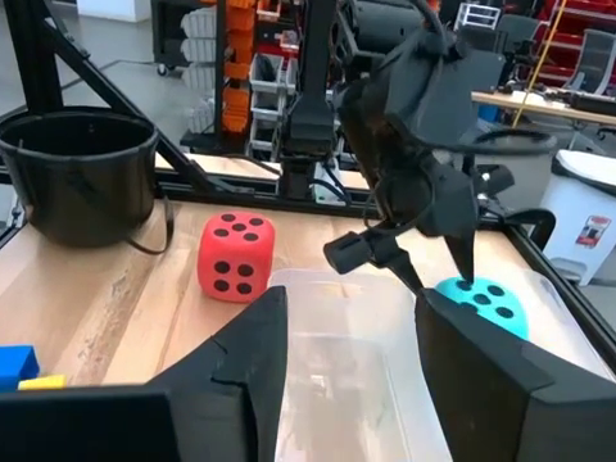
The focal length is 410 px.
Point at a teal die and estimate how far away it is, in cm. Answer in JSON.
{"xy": [483, 297], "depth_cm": 41.1}
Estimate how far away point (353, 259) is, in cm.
35.0
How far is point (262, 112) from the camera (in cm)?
227.8
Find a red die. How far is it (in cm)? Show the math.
Pixel: (234, 263)
Edges: (231, 301), (239, 212)
Apparent size = √((239 − 231)² + (301 − 212)²) = 89 px
True size ≈ 10.3 cm
Distance = focal length × true size ÷ apparent size = 410 × 10.3 ÷ 89 = 47.4 cm
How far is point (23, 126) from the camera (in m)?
0.503
